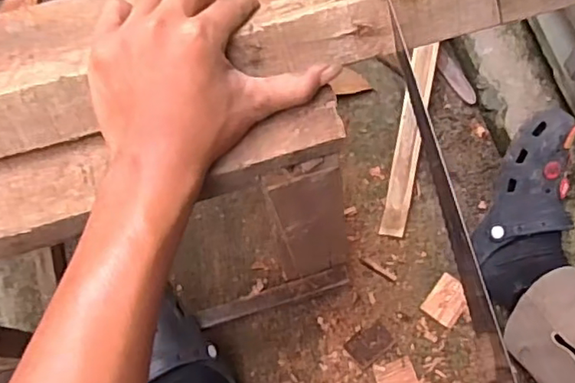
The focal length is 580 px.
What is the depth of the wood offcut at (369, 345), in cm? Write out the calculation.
Edge pixels: (351, 357), (388, 330)
Real size ≈ 6.3 cm
Size in pixels = √((388 - 351)² + (357 - 330)²) = 46 px
Depth = focal length · real size / size in pixels = 580 · 6.3 / 46 = 79.4 cm
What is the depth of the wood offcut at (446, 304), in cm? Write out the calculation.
Edge pixels: (459, 281), (432, 320)
Real size ≈ 6.6 cm
Size in pixels = √((459 - 432)² + (320 - 281)²) = 47 px
Depth = focal length · real size / size in pixels = 580 · 6.6 / 47 = 81.4 cm
